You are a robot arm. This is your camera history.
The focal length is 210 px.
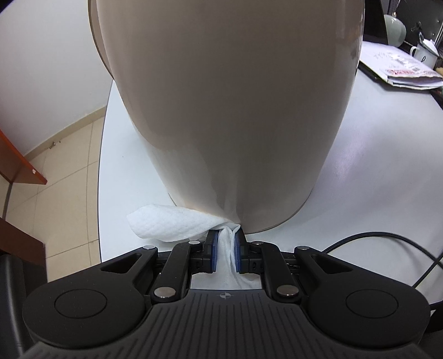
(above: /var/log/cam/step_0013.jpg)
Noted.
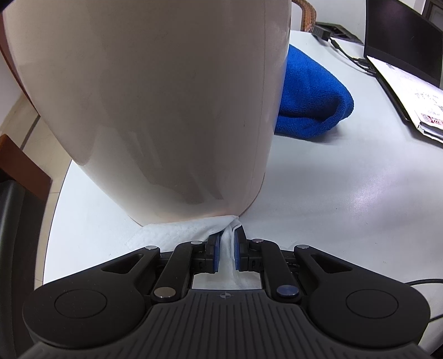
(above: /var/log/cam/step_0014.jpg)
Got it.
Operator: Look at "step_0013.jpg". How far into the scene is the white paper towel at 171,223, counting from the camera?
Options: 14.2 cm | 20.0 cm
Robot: 14.2 cm
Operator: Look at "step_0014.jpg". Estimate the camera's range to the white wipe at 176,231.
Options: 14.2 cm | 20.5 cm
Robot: 14.2 cm
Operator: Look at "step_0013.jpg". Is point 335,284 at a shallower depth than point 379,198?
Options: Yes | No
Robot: Yes
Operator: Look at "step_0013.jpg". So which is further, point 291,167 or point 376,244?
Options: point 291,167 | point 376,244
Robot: point 376,244
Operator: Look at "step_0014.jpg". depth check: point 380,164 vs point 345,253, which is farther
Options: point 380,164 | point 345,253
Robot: point 380,164
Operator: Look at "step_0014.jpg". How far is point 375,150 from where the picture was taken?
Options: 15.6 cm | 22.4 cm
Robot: 22.4 cm
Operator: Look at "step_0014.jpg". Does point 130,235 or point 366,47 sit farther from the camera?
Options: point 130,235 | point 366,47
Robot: point 366,47
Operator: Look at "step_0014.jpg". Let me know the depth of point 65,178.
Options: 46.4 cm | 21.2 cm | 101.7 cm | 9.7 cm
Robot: 21.2 cm
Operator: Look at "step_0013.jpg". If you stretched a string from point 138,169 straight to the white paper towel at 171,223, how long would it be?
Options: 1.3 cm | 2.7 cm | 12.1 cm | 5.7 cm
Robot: 12.1 cm
